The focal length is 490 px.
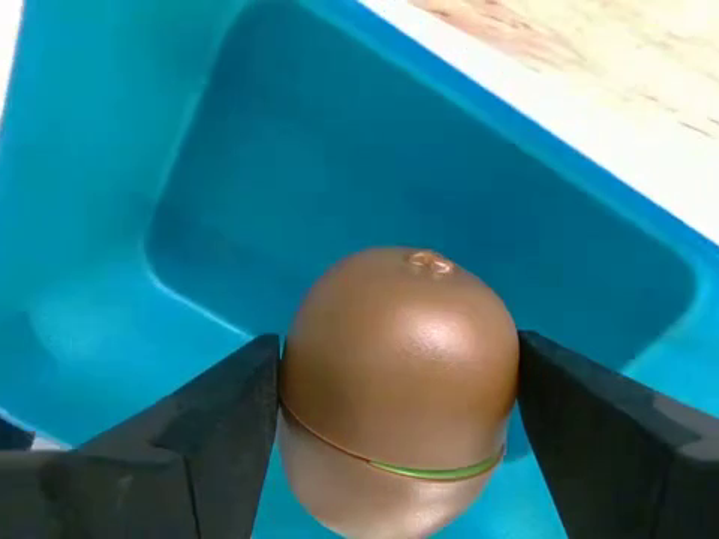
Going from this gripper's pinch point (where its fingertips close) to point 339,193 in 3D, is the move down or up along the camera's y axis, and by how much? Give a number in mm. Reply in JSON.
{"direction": "up", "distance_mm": 43}

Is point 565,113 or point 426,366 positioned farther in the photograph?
point 565,113

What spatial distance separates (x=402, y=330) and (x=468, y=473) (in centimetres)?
3.2

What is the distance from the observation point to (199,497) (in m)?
0.062

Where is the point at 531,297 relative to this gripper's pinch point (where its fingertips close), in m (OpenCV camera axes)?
(0.047, -0.010, 0.052)

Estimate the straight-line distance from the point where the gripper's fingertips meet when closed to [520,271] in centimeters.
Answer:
6.7

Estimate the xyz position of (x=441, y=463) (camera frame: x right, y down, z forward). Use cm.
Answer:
(1.6, 3.7, 9.2)

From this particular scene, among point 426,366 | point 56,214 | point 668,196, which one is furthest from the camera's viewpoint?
point 668,196

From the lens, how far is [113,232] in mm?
155

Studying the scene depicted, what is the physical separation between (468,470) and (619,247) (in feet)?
0.304

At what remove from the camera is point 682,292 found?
0.502 ft

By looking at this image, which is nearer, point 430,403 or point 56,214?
point 430,403

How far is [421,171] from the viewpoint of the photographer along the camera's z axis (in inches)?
5.82

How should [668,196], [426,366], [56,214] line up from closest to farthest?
1. [426,366]
2. [56,214]
3. [668,196]

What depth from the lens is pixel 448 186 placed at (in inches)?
5.86

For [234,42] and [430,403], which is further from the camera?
[234,42]

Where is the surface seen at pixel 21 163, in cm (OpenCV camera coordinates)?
(-6.9, -2.2, 9.8)

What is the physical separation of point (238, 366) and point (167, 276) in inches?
3.96

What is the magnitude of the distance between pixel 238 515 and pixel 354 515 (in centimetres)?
2.8

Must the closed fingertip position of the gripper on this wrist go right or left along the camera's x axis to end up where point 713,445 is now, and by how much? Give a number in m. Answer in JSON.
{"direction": "right", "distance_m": 0.033}

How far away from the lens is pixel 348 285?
9.9cm

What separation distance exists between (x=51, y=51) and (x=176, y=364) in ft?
0.346

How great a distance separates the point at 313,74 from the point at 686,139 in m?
0.106

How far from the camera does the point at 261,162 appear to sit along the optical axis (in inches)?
6.01

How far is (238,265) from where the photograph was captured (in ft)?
0.556

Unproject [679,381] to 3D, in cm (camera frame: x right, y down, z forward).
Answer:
(10.8, 3.8, 16.4)

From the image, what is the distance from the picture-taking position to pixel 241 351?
0.095 m
